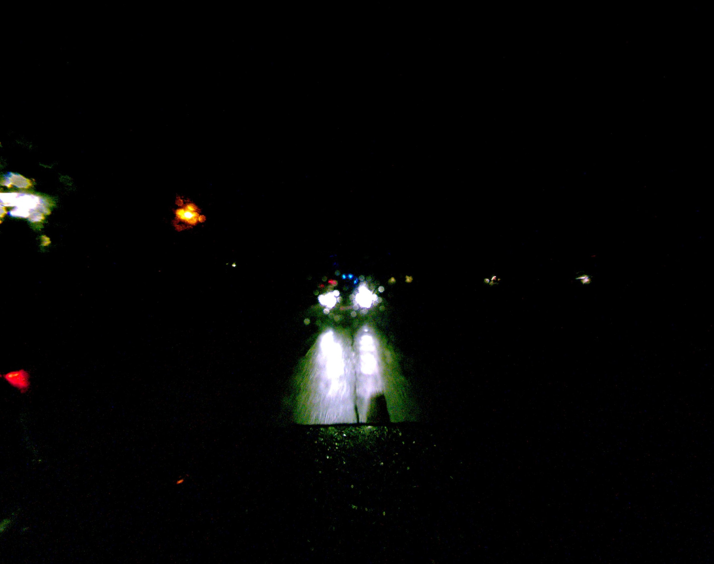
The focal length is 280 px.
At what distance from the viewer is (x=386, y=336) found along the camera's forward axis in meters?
8.09

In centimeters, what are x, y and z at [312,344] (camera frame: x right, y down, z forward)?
(-125, 175, 756)

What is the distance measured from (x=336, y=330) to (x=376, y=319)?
1810mm

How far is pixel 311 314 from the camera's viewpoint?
14934mm

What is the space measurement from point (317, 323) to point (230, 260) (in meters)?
17.8

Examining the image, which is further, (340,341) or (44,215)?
(44,215)

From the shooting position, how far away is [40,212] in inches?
1348

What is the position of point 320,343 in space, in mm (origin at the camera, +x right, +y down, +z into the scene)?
(-1042, 1753, 7626)

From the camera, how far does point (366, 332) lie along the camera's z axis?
29.1 feet

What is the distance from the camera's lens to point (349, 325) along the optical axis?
432 inches

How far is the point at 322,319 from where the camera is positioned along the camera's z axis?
12.6m

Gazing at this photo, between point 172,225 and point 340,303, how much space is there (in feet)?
187

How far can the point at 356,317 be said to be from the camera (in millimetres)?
12960

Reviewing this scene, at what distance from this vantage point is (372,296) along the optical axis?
98.2ft

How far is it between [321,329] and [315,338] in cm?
155

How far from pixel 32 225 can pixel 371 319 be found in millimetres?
46165

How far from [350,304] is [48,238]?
142 ft

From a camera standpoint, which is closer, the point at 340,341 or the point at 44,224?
the point at 340,341

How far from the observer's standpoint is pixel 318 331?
954 cm

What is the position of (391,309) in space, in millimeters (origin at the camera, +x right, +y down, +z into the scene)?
(1923, 1616, 15582)
